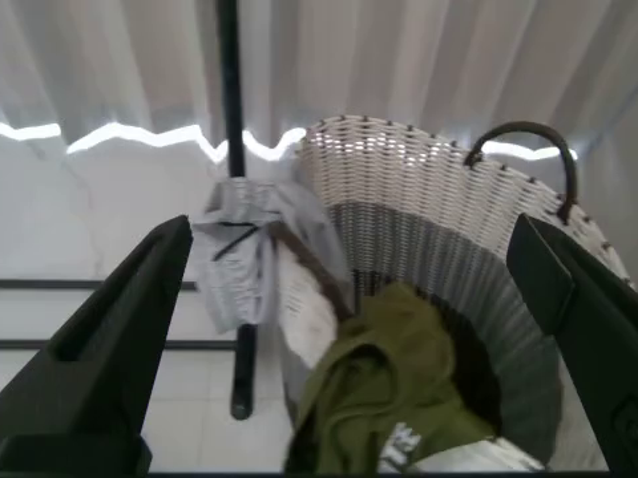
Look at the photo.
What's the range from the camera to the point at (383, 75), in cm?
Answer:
~118.2 cm
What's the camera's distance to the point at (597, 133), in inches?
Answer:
~45.6 in
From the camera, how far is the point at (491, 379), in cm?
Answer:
~66.9 cm
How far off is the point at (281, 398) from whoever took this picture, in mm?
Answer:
~783 mm
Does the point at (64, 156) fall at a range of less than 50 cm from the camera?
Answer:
No
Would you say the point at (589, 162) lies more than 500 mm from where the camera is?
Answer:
Yes
